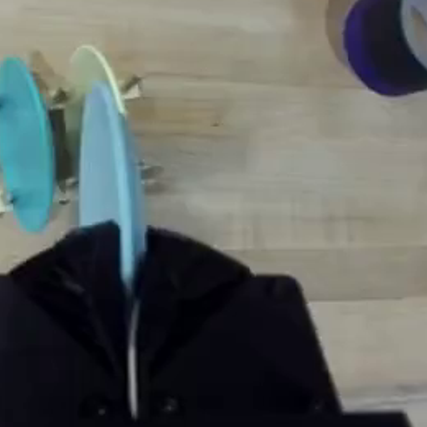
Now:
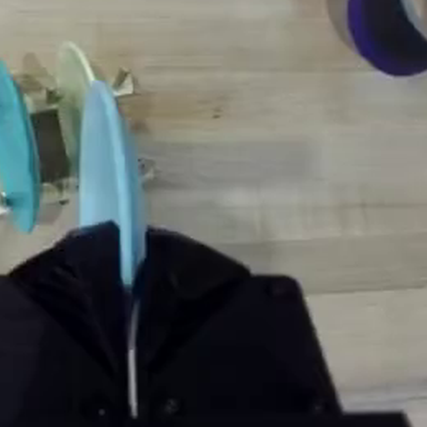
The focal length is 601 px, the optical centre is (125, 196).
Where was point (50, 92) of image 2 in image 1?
[62, 92]
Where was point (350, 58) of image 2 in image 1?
[344, 76]
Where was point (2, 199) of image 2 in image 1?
[7, 196]
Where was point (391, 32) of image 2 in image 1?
[388, 54]
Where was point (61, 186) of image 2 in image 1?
[64, 186]
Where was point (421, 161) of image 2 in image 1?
[404, 179]
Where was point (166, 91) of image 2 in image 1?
[169, 97]
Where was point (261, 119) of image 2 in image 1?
[259, 129]
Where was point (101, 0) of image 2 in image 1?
[109, 2]
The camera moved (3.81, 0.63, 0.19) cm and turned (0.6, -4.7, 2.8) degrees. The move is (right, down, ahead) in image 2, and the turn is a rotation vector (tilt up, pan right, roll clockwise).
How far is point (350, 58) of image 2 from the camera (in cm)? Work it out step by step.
Match in image 1: (344, 76)
Lens distortion: small
With the camera's turn undone = (344, 76) rotated by (-0.6, 4.7, -2.8) degrees = (395, 66)
Disparity in x = 395 - 350 = 45 px
Pixels from centre = 395 - 125 = 270 px
Depth = (focal length * move right - pixels from centre * move ahead) / disparity = (601 * 3.81 - 270 * 0.19) / 45 = (2289.81 - 51.3) / 45 = 2238.51 / 45 = 49.7 cm
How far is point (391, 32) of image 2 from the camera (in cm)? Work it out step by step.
Match in image 1: (388, 54)
Lens distortion: small
With the camera's turn undone = (388, 54) rotated by (-0.6, 4.7, -2.8) degrees = (441, 41)
Disparity in x = 441 - 391 = 50 px
Pixels from centre = 441 - 125 = 316 px
Depth = (focal length * move right - pixels from centre * move ahead) / disparity = (601 * 3.81 - 316 * 0.19) / 50 = (2289.81 - 60.04) / 50 = 2229.77 / 50 = 44.6 cm
